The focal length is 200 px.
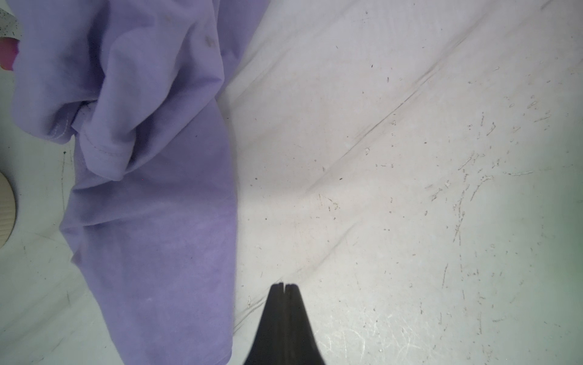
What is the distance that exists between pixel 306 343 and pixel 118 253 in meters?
0.166

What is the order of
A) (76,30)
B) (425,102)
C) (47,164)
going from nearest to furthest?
(76,30), (425,102), (47,164)

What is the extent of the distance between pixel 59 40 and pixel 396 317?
0.276 metres

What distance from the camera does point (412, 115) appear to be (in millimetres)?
181

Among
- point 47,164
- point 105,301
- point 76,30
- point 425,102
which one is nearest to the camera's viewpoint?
point 76,30

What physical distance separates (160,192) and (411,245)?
0.702ft

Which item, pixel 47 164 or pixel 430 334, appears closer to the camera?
pixel 430 334

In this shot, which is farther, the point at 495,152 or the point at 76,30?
the point at 495,152

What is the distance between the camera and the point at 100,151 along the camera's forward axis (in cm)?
12.5

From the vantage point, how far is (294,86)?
0.635 feet

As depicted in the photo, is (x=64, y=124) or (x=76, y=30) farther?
(x=64, y=124)

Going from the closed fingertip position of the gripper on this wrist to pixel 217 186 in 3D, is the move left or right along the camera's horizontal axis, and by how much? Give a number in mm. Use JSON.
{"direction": "left", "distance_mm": 61}

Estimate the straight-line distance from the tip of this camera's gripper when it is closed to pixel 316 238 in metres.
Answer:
0.092

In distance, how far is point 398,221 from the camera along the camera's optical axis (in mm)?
177

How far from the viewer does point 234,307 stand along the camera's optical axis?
7.36 inches

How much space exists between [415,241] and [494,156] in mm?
94

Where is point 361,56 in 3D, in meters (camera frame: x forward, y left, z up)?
(0.188, -0.068, 0.106)

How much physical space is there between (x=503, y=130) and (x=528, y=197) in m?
0.055

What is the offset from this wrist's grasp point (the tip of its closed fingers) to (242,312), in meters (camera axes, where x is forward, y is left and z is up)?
(0.091, 0.041, -0.062)

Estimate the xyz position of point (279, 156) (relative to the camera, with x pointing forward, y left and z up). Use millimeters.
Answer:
(191, 8, 20)

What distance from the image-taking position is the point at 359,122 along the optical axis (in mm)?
185

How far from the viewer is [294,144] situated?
0.624 ft

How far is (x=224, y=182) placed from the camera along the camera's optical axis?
181 millimetres

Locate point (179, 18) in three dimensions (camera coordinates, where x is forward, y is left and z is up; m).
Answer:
(0.101, 0.053, 0.075)

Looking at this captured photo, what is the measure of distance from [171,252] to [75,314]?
14.4cm

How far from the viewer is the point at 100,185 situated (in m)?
0.154

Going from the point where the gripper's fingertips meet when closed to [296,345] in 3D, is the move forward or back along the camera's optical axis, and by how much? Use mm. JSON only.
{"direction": "back", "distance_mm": 33}
